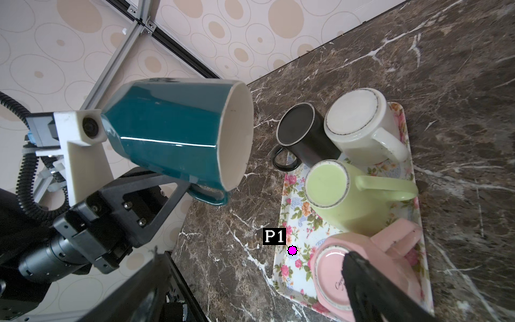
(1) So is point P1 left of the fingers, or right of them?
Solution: Right, no doubt.
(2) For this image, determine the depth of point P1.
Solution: Roughly 32.7 cm.
